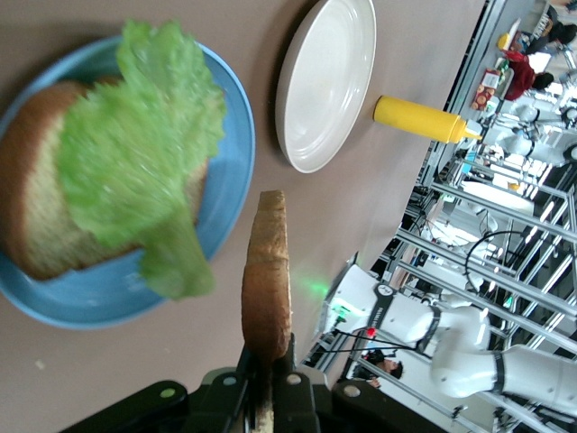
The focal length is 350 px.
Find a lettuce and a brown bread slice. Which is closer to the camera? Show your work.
Lettuce: pixel (136, 162), depth: about 17.6 cm
Brown bread slice: pixel (27, 199), depth: about 15.5 cm
Compare the depths: 15.5 < 17.6
Closer to the camera: brown bread slice
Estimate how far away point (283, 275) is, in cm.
13.9
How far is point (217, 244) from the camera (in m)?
0.33
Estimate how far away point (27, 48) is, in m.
0.17
